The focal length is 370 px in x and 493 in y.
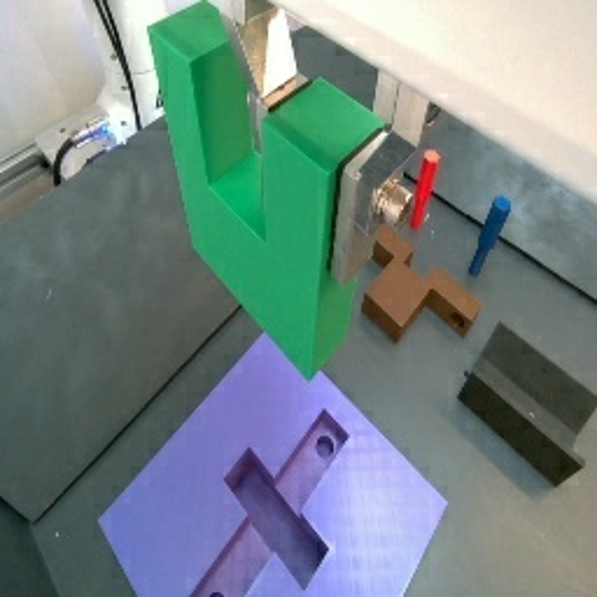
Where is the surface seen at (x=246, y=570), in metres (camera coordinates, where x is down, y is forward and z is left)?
(0.184, 0.331, 0.041)

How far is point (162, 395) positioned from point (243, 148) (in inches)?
12.79

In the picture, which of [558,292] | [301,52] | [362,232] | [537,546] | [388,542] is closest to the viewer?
[362,232]

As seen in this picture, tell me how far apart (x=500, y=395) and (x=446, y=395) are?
0.065 metres

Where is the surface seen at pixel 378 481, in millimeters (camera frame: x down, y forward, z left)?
(129, 347, -83)

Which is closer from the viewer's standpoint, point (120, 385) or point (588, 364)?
point (120, 385)

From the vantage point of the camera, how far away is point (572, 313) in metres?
0.504

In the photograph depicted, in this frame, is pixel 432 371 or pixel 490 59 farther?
pixel 432 371

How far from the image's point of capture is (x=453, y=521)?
0.380 meters

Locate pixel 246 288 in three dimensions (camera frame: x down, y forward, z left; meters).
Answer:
(-0.005, 0.203, 0.025)

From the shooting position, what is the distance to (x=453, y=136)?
23.46 inches

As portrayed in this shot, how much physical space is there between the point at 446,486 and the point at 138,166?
0.444 m

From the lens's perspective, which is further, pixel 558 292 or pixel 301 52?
pixel 301 52

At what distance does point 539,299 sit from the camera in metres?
0.515

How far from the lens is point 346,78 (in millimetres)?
735

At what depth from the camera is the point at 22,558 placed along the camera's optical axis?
1.104 ft

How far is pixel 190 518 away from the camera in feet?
1.090

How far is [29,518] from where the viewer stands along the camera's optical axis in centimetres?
37.3

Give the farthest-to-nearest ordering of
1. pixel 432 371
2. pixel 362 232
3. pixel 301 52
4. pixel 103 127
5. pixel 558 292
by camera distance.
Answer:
1. pixel 301 52
2. pixel 103 127
3. pixel 558 292
4. pixel 432 371
5. pixel 362 232

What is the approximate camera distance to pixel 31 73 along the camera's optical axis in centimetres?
71.1

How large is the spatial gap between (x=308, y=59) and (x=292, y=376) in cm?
58.5

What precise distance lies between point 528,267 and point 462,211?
0.378 ft

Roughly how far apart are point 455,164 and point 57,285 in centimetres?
57.9
